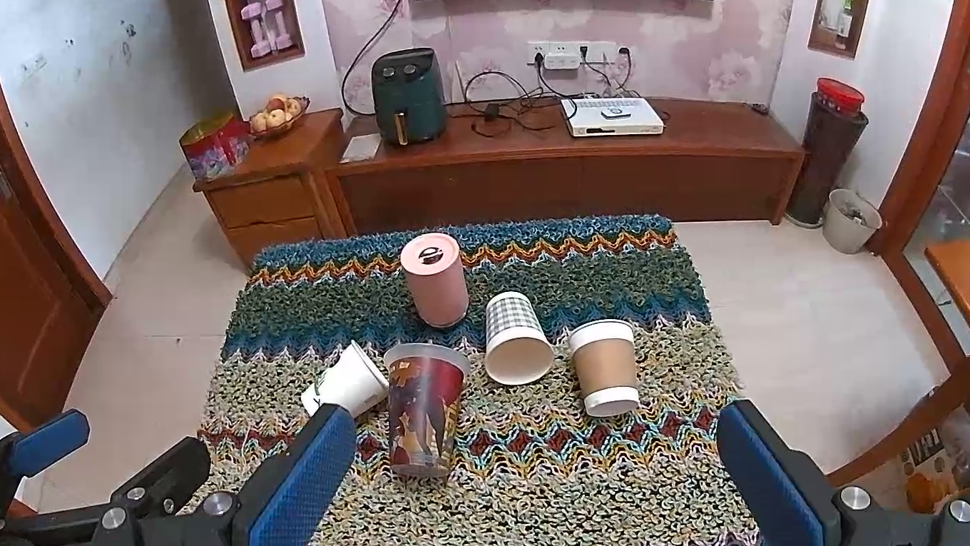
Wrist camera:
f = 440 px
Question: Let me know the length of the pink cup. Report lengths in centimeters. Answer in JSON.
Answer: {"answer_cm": 11.1}

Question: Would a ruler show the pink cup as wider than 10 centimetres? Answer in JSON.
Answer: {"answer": false}

